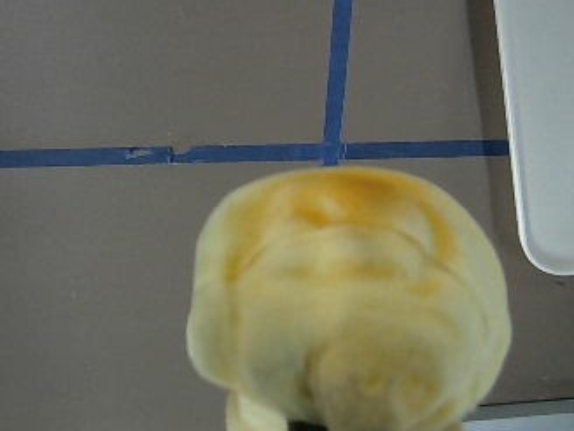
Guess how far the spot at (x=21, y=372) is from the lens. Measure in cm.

48.3 centimeters

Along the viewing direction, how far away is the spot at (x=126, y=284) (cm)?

46.7 centimeters

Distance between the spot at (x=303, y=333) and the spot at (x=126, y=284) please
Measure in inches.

12.8 inches

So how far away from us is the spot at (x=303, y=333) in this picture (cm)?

15.8 centimeters

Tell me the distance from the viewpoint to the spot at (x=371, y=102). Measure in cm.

44.0 centimeters

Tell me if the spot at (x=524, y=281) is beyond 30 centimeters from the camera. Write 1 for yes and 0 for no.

1

